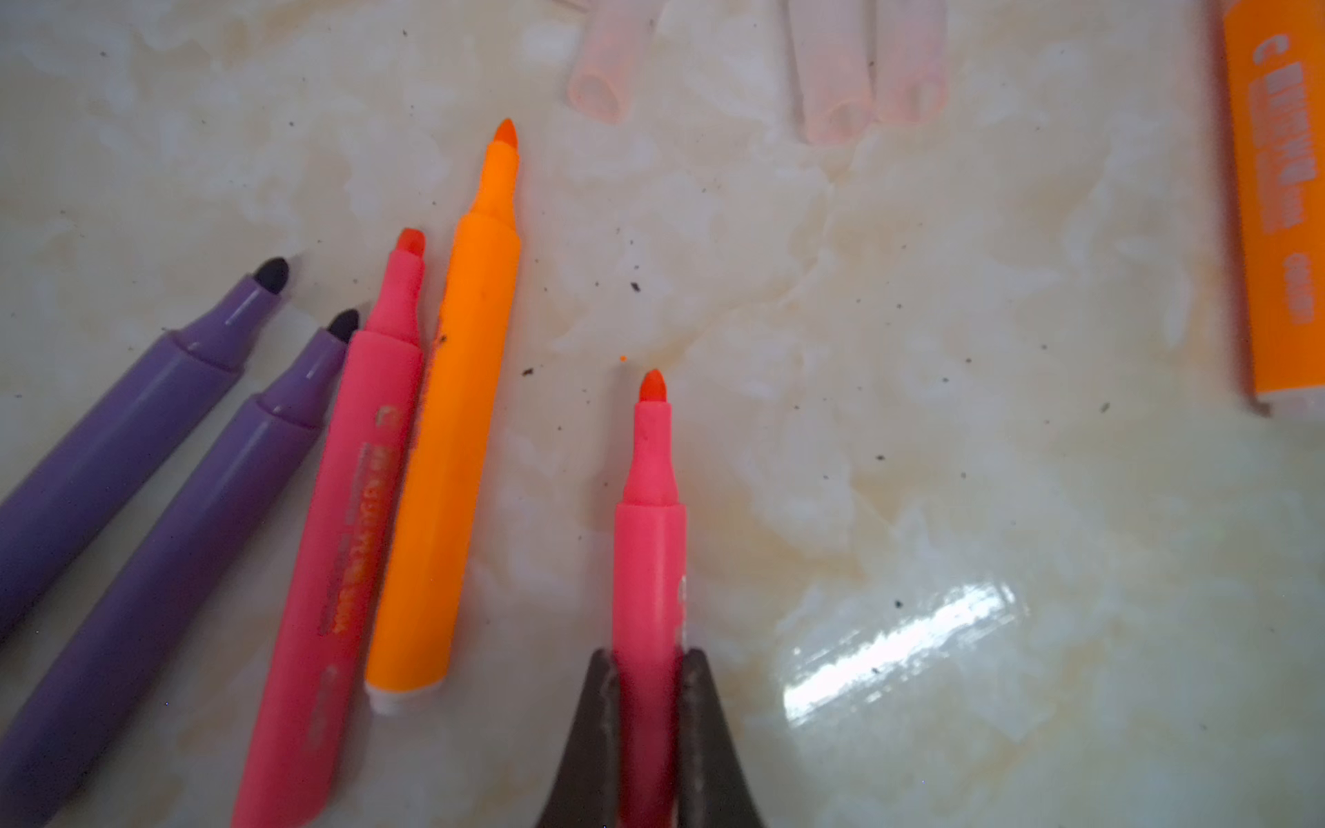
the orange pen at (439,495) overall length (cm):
12.2
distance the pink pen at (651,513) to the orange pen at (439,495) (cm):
4.4
